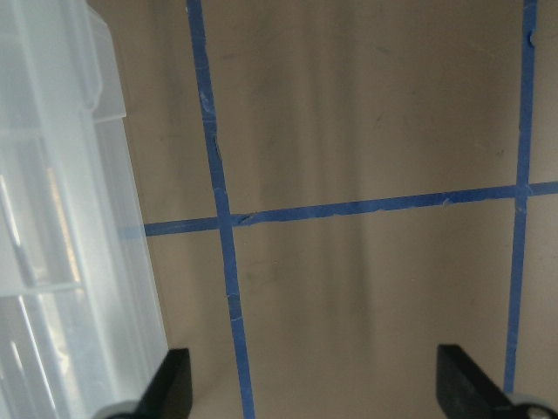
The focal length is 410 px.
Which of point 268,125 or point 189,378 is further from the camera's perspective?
point 268,125

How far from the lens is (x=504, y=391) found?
0.373 m

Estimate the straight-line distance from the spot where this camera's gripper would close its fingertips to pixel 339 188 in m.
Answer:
0.175

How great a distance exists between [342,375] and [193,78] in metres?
0.275

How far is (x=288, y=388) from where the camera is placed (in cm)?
35.9

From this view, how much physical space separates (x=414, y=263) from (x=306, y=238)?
0.093 metres

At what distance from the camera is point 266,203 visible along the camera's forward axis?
1.032 ft

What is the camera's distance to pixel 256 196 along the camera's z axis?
31.3 cm

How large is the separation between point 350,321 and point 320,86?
0.635 feet

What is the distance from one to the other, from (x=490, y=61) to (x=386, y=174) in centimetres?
11.0

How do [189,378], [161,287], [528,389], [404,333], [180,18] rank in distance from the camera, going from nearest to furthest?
[189,378] → [180,18] → [161,287] → [404,333] → [528,389]

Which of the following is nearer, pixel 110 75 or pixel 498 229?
pixel 110 75

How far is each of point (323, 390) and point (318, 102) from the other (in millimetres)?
248

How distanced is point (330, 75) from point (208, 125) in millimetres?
96

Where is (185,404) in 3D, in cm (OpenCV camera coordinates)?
(-3.2, 6.6, 13.7)

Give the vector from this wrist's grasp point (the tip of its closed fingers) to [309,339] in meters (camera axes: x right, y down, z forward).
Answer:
(0.012, 0.053, 0.187)

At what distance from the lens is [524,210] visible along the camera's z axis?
1.077 feet

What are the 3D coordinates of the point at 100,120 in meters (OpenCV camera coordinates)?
(-0.127, -0.063, 0.285)

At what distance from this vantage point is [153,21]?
0.908 feet

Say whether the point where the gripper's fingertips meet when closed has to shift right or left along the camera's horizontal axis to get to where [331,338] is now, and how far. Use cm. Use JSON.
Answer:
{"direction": "right", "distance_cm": 3.2}

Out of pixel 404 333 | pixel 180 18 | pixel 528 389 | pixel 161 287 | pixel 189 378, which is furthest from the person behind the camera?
pixel 528 389

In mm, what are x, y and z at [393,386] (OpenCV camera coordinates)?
(102, 159, 365)

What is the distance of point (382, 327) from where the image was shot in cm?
34.9

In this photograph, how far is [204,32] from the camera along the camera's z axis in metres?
0.281

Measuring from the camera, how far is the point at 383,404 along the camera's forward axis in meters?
0.369

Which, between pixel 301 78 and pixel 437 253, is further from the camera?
pixel 437 253

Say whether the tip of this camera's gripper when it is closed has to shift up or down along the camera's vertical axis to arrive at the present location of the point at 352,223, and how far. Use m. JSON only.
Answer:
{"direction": "up", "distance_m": 0.047}
